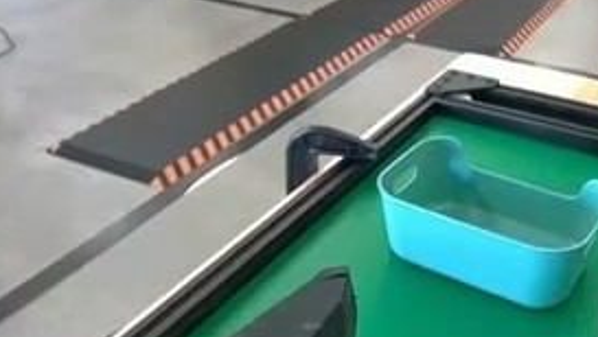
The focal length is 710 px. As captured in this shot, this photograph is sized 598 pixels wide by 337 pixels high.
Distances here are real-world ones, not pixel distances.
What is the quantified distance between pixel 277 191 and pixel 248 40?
1250 millimetres

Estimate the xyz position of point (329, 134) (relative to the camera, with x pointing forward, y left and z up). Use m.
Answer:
(0.627, -0.029, 0.030)

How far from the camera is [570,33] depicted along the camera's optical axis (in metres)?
3.119

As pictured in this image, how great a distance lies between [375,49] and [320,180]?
2.553 m

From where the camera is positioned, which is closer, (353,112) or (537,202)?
(537,202)

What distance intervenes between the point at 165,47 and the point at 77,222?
50.35 inches

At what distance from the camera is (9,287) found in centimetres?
189.7

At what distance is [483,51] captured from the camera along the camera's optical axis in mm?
2996

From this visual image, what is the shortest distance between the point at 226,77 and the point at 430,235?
2481 millimetres

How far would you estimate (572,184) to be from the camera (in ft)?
1.938

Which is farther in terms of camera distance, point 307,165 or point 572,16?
point 572,16

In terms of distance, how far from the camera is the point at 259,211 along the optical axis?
6.884ft

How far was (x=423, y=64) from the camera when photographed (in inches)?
114.66

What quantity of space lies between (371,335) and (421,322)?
0.115 feet

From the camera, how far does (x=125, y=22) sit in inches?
137.53

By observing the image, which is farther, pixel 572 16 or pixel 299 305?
pixel 572 16

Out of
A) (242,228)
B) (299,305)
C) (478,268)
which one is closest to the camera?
(299,305)

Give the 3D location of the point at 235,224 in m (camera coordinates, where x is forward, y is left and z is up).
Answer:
(2.045, 0.168, -0.157)

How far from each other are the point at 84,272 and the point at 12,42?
1.773 meters

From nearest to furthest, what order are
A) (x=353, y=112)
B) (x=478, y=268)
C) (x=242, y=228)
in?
(x=478, y=268), (x=242, y=228), (x=353, y=112)

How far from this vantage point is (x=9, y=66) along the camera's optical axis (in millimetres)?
3124

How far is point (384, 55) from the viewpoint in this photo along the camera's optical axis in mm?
3000

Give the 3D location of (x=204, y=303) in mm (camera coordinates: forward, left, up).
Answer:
(483, 60, -89)
